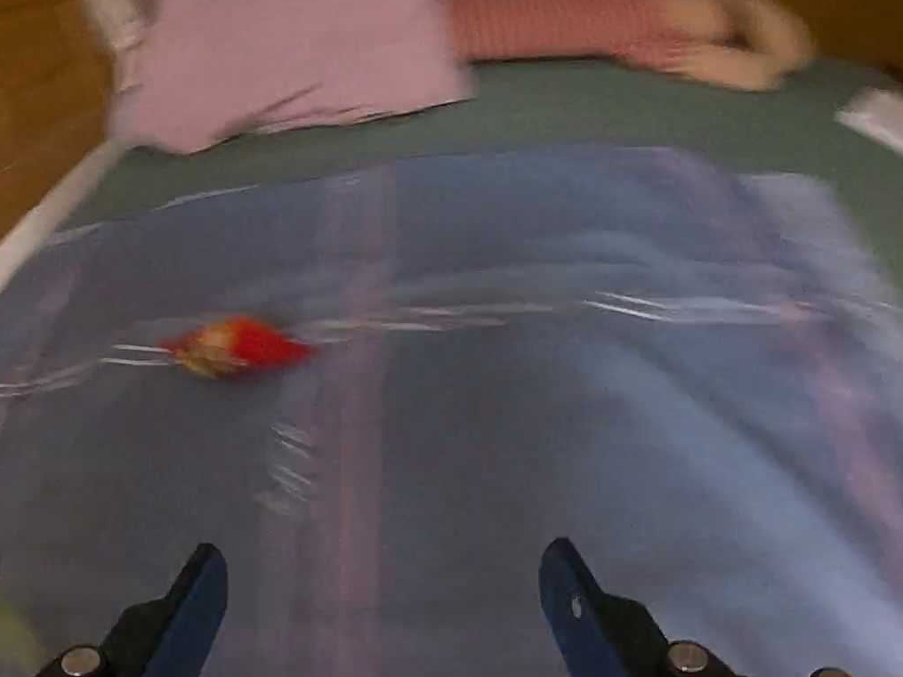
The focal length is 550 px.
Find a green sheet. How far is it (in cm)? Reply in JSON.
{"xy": [664, 108], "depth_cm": 58.3}
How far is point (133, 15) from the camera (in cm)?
80.2
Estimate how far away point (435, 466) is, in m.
0.305
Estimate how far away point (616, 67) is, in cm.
71.8
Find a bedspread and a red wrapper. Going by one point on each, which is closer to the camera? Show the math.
Bedspread: pixel (575, 411), depth ≈ 31.0 cm
Red wrapper: pixel (237, 350), depth ≈ 36.6 cm
Compare the depths: 31.0 < 36.6
Closer to the camera: bedspread
